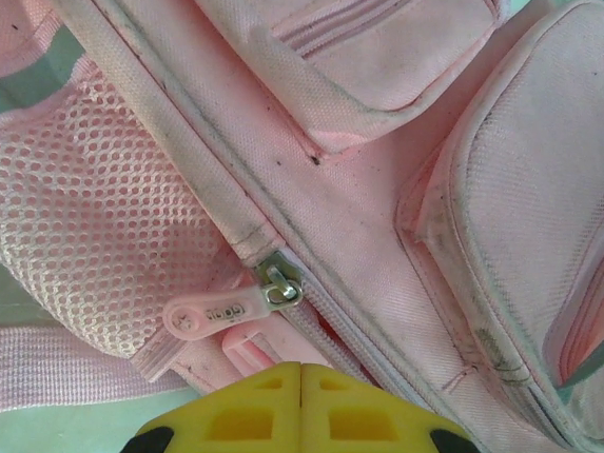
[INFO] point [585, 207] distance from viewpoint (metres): 0.186
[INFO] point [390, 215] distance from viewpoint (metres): 0.137
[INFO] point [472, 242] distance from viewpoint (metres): 0.124
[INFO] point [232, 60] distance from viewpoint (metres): 0.108
